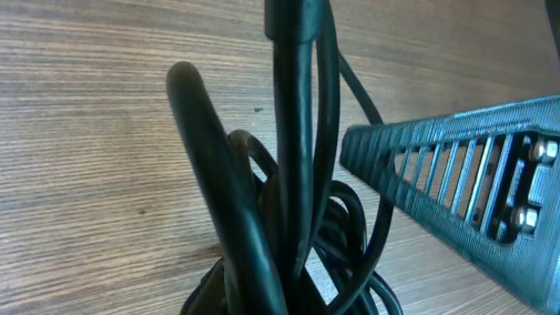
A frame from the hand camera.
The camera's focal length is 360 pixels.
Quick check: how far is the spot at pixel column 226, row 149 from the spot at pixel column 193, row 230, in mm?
About 185 mm.
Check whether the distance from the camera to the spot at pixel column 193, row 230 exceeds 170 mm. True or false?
True.
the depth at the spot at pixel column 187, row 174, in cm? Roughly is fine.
Its depth is about 23 cm.
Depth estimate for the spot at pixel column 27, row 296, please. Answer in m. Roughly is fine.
I'd estimate 0.18 m.
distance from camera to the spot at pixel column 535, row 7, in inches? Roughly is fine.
The depth is 20 in.
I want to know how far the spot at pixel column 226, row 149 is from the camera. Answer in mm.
65 mm, roughly.
